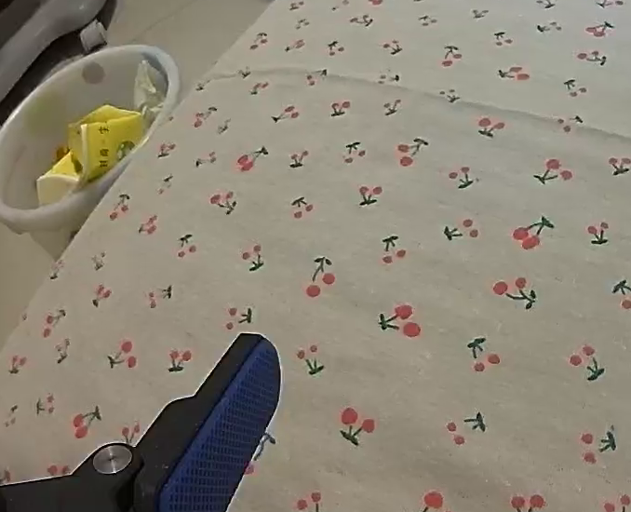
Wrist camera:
> I want to know how far point (x=64, y=452) is from the camera. Reply in plain English.
I'd estimate 9.2 in.
> What distance separates point (x=83, y=190) from the camera? Reply in plain English.
The depth is 14.1 in.
> What depth does the camera see point (x=71, y=177) at? Reply in plain English.
The depth is 16.5 in.
